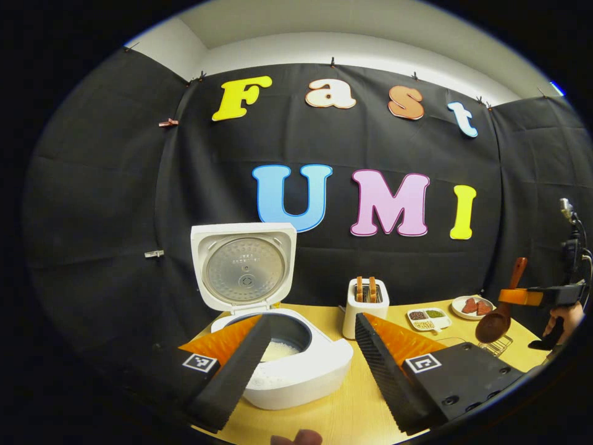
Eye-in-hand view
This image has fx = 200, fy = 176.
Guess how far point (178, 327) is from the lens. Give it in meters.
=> 0.791 meters.
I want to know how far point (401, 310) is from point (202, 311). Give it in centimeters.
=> 94.7 centimeters.
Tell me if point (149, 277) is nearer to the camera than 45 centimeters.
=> No.
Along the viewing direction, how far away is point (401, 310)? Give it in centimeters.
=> 64.6 centimeters.
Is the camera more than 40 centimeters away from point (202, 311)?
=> Yes.
